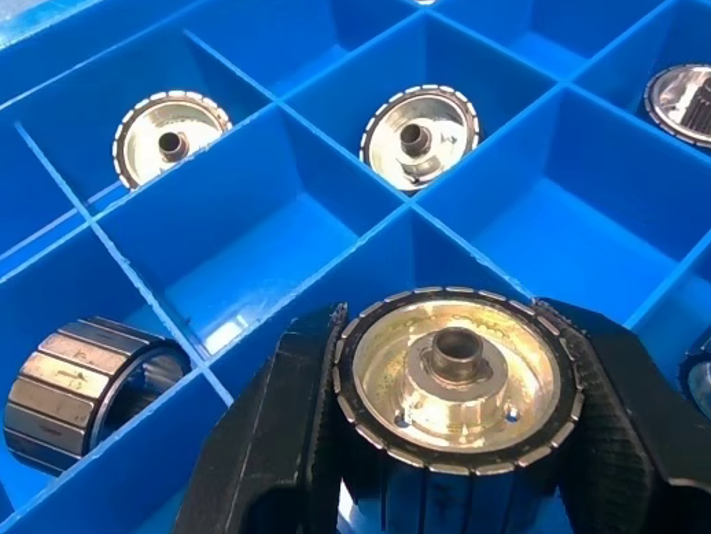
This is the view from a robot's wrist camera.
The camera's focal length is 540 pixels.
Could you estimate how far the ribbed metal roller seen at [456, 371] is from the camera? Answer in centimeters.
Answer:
About 7 cm
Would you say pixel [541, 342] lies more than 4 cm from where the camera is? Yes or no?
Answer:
Yes
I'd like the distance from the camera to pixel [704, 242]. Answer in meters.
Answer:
About 0.11 m
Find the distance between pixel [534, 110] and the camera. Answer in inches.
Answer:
About 5 in
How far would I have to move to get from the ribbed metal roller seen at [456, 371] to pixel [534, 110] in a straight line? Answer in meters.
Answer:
About 0.09 m
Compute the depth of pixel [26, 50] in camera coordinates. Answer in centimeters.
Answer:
About 15 cm
